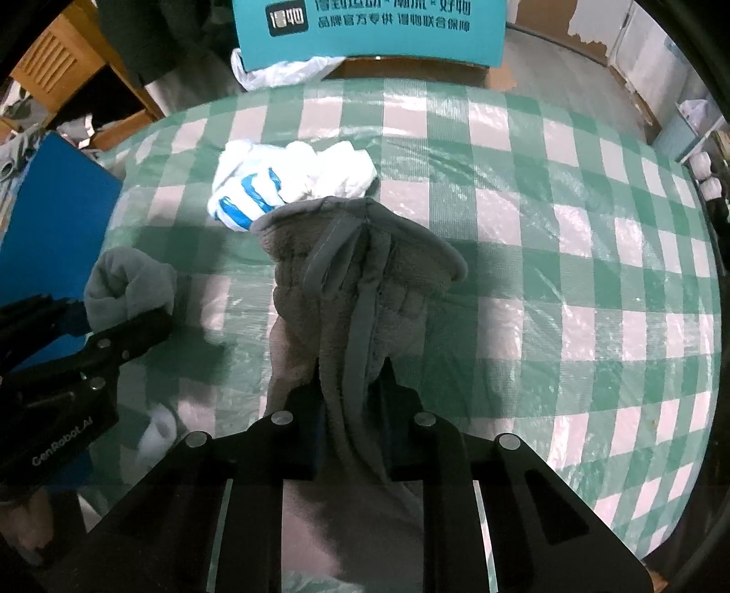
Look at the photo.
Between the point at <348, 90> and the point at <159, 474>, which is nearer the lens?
point at <159, 474>

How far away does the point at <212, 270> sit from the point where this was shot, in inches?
6.5

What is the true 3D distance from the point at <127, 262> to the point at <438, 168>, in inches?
7.4

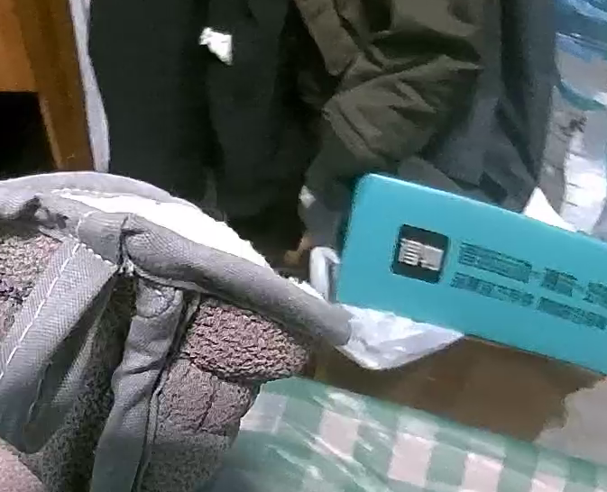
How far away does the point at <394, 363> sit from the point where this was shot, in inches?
22.1

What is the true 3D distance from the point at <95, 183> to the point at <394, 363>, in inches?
19.6

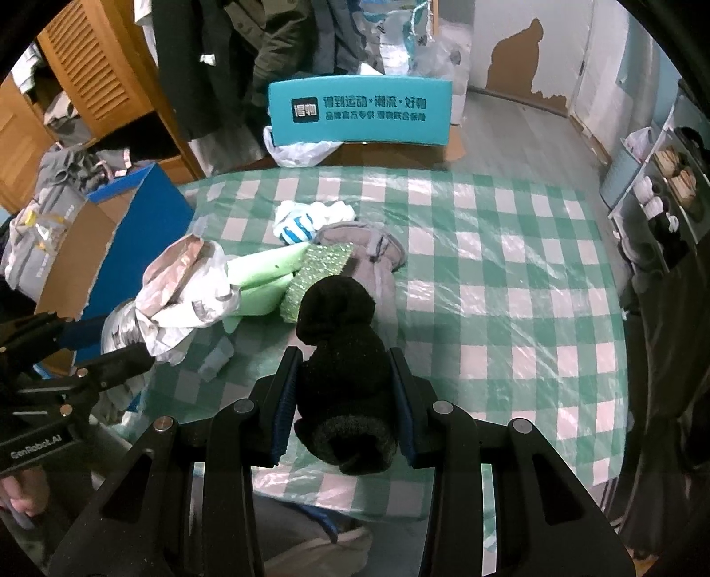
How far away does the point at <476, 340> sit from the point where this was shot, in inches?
10.1

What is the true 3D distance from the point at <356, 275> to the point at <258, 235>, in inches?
6.1

